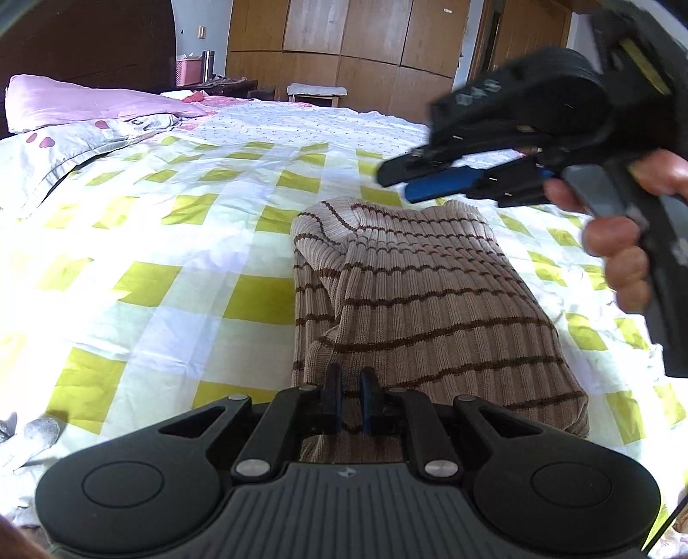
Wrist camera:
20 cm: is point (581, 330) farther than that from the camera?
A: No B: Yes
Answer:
B
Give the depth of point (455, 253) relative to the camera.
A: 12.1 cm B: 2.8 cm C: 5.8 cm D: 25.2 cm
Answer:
D
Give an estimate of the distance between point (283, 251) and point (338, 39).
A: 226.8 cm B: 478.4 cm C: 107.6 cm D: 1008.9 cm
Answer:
A
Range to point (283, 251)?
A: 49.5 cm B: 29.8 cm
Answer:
B
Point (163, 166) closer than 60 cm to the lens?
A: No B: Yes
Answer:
B
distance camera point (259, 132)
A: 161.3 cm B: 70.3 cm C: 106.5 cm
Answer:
B
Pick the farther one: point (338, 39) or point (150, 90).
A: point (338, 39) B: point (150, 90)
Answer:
A
